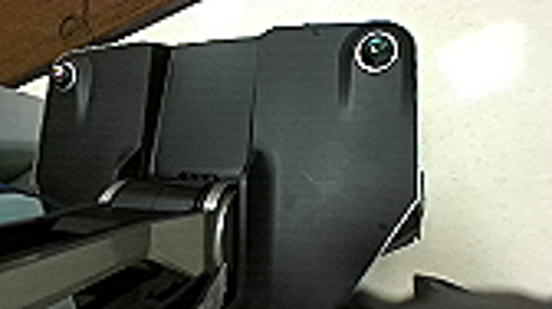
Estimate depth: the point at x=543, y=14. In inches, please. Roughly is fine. 24
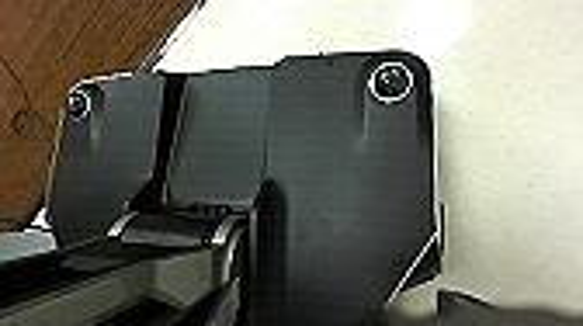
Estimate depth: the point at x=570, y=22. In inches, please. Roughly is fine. 25
